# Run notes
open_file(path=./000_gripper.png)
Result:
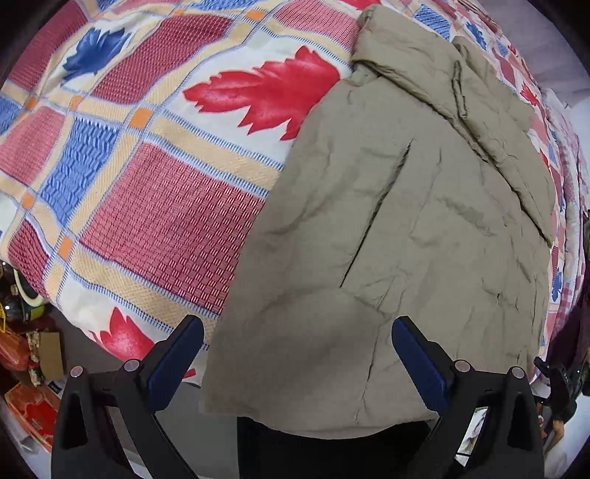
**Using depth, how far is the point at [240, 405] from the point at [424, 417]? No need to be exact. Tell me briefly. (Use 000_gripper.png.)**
Close to 0.16 m.

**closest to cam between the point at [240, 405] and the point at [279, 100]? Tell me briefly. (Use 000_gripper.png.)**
the point at [240, 405]

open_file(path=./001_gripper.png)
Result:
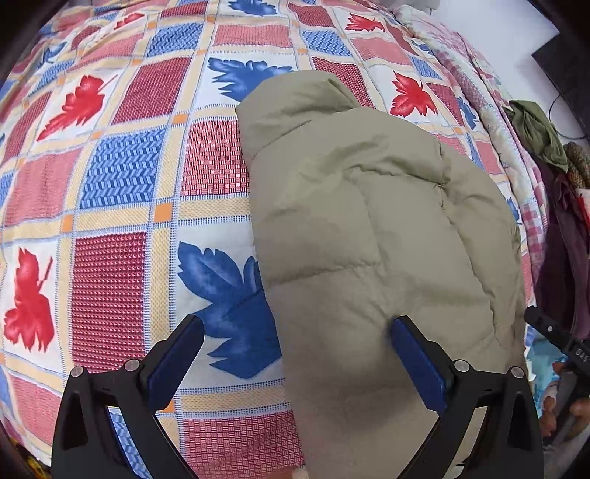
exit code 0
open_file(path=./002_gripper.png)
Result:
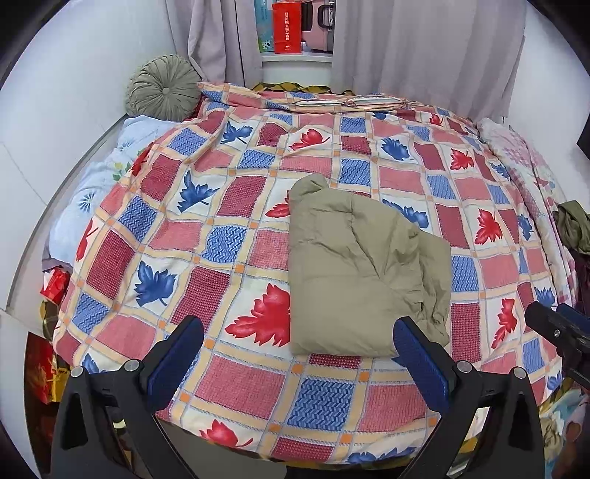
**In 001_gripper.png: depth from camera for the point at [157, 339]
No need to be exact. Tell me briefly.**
Its depth is about 0.16 m.

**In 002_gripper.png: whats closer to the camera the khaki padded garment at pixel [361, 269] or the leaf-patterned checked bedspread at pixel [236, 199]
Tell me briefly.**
The closer one is the khaki padded garment.

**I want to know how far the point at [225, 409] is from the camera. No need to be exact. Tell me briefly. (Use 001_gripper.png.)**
About 0.16 m.

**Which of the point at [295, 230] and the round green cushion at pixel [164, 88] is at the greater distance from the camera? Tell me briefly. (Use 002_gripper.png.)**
The round green cushion at pixel [164, 88] sits farther back.

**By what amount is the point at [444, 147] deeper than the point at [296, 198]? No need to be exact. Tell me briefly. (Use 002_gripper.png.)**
It's 0.21 m deeper.

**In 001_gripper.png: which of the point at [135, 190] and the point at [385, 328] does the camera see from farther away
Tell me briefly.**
The point at [135, 190] is the more distant one.

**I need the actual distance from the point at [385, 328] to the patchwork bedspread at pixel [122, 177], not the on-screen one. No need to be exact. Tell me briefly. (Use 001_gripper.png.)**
Estimated: 0.26 m.

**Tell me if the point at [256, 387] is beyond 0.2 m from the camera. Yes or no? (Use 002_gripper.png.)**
Yes.

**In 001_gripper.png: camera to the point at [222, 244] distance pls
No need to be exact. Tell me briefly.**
About 0.19 m.

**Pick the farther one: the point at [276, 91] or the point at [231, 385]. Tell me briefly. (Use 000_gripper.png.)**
The point at [276, 91] is more distant.

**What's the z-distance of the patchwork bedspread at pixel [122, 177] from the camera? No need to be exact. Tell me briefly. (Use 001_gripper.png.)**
About 0.17 m.

